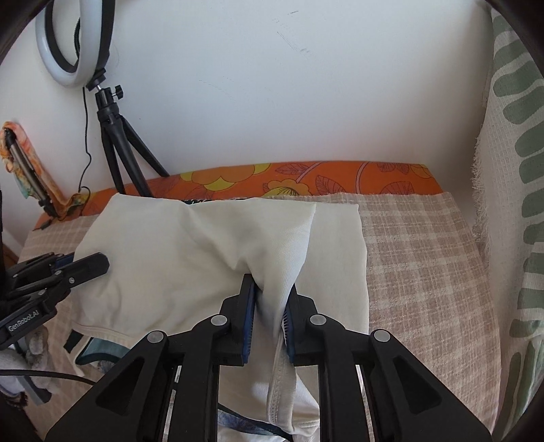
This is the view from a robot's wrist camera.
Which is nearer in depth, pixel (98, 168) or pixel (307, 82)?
pixel (307, 82)
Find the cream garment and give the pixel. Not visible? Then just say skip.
(190, 244)
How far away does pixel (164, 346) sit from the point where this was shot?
about 6.0 cm
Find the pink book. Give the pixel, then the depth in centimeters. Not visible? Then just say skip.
skip
